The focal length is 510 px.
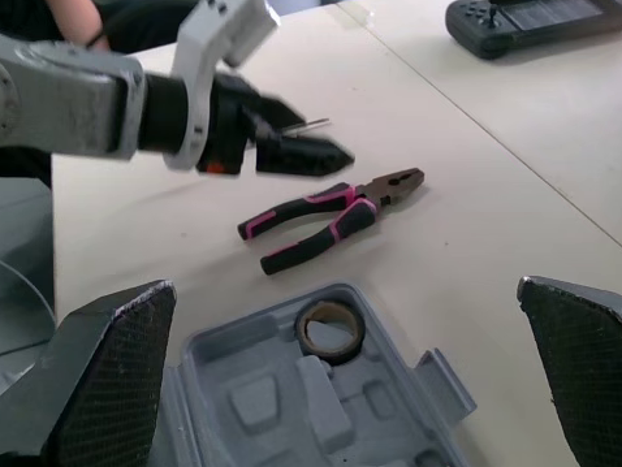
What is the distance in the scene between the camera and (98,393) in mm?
65

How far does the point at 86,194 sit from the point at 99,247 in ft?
0.262

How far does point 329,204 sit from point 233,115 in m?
0.121

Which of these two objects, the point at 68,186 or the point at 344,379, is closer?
the point at 344,379

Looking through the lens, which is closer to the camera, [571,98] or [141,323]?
[141,323]

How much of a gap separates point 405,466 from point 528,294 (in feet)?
0.604

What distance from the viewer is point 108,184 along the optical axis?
0.473 meters

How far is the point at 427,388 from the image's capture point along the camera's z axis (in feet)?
0.889

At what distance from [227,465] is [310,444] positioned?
0.046 m

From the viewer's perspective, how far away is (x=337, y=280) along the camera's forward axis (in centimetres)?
33.3

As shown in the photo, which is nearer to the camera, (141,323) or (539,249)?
(141,323)

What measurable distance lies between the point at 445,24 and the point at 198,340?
1.566 feet

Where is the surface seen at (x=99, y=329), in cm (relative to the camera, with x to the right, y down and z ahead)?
(-3.0, 1.4, 7.1)

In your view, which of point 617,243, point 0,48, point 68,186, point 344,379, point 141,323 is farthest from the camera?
point 68,186

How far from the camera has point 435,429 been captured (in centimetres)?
25.8

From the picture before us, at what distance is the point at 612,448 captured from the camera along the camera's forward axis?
0.238 feet

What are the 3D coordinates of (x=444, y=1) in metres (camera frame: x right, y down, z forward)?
(0.176, -0.305, 0.680)

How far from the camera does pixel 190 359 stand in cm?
30.6

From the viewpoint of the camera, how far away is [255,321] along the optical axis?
0.319m

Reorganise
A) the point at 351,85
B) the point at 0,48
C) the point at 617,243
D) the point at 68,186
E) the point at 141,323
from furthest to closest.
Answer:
the point at 351,85 > the point at 68,186 > the point at 617,243 > the point at 0,48 > the point at 141,323

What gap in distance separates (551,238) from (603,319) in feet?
1.046

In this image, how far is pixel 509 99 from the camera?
1.648 feet

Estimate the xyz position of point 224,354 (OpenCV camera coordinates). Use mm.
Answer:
(-54, 76, 315)
